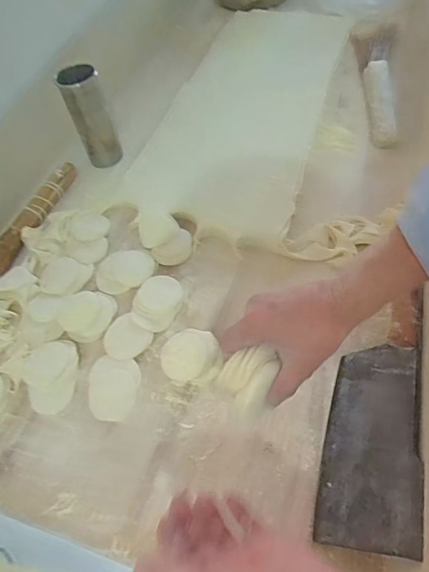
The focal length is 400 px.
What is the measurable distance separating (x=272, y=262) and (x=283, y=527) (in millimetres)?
324

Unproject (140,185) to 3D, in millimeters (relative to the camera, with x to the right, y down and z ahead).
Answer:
(-125, -170, 680)

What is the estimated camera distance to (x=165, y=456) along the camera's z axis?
43.2cm

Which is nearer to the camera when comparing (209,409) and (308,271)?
(209,409)

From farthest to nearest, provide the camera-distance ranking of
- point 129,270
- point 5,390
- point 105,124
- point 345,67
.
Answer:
1. point 345,67
2. point 105,124
3. point 129,270
4. point 5,390

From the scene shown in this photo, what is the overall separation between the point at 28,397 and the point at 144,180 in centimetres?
39.2

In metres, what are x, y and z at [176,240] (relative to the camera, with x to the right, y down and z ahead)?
(-0.056, -0.068, 0.591)

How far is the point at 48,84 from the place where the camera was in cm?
66.7

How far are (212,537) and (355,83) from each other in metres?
0.79

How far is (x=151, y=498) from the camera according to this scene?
410mm

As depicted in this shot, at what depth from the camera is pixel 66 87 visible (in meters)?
0.60

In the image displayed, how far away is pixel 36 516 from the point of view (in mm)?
410

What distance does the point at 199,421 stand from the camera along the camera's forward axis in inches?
17.61

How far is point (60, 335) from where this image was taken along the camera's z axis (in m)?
0.52

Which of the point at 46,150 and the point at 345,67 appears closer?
the point at 46,150

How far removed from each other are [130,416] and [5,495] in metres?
0.15

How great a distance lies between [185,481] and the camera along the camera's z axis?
0.41m

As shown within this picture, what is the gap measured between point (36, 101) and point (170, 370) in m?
0.54

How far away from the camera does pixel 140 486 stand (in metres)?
0.42

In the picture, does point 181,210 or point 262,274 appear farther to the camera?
point 181,210

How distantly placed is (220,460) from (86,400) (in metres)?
0.17

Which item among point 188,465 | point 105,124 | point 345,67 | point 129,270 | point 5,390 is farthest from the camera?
point 345,67

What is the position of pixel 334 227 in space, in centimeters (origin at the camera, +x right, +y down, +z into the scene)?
(17.2, -8.3, 57.0)
